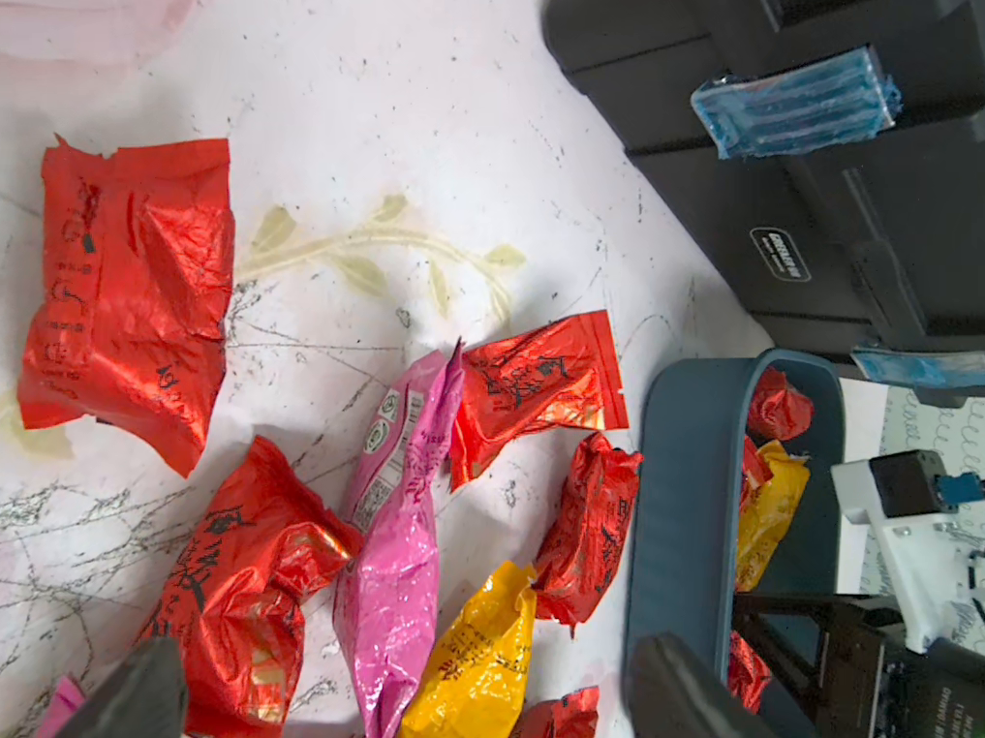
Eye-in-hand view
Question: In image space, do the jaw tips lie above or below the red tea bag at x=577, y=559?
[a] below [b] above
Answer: a

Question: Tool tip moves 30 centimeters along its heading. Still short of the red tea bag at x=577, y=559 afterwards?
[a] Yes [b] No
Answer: b

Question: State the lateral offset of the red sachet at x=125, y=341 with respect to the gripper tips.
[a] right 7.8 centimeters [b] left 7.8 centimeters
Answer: b

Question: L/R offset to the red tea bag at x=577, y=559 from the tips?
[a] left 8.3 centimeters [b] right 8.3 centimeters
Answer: b

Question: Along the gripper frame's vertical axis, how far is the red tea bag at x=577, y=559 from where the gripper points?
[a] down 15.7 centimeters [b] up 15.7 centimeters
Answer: a

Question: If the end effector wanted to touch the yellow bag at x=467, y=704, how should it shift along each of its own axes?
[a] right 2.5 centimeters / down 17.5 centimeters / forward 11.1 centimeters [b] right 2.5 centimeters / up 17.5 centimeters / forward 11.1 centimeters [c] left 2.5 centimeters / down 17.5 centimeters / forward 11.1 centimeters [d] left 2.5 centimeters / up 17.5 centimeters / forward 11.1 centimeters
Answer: a

